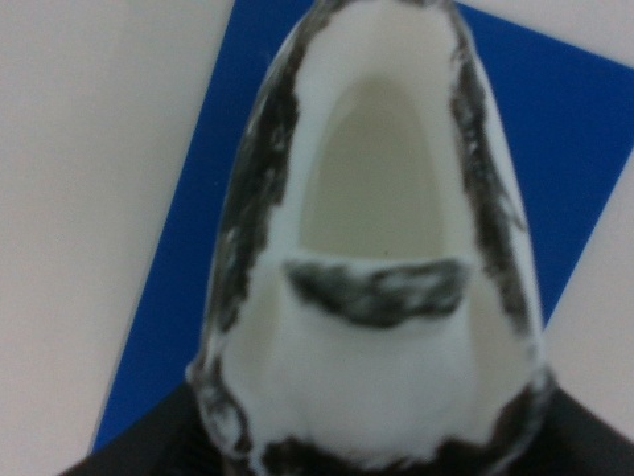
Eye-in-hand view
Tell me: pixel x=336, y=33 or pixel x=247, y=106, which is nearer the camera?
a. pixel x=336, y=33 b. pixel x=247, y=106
a.

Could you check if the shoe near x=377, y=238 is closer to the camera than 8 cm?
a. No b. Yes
a.

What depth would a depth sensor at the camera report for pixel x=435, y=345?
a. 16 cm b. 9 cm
b.

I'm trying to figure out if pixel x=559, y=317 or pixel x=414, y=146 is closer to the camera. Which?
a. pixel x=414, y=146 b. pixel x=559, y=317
a.

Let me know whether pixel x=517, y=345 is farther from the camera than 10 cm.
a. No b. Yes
b.

